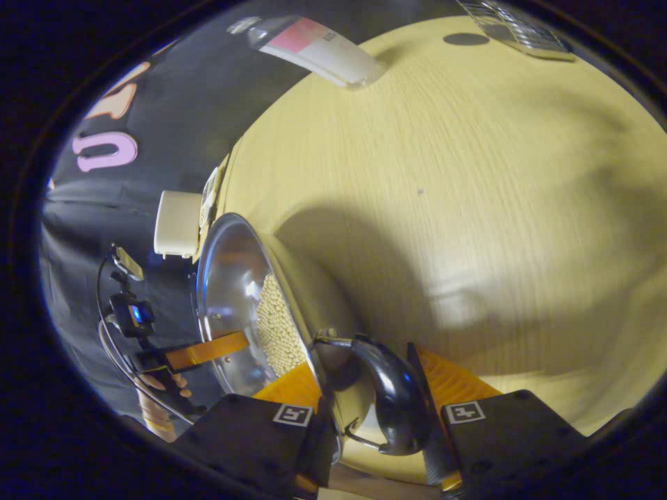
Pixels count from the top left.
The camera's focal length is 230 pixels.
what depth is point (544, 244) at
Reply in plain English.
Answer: Roughly 8.7 centimetres.
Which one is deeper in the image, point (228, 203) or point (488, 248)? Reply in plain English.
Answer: Point (228, 203) is further.
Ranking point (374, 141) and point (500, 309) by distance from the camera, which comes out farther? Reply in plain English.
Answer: Point (374, 141).
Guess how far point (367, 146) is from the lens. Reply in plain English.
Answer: I'd say 18.8 centimetres.
